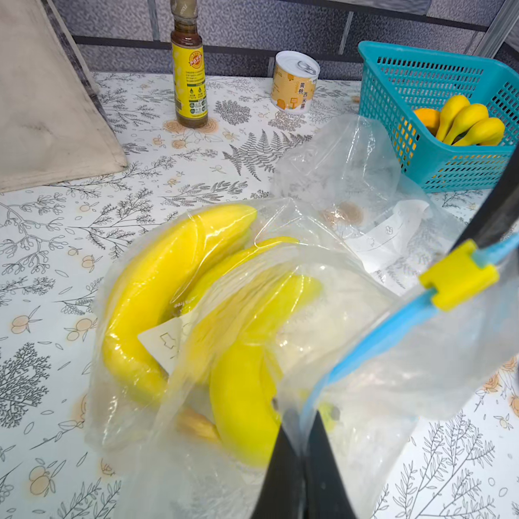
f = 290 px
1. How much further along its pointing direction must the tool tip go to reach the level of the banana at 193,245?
13.0 cm
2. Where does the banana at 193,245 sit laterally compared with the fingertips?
Left 7.5 cm
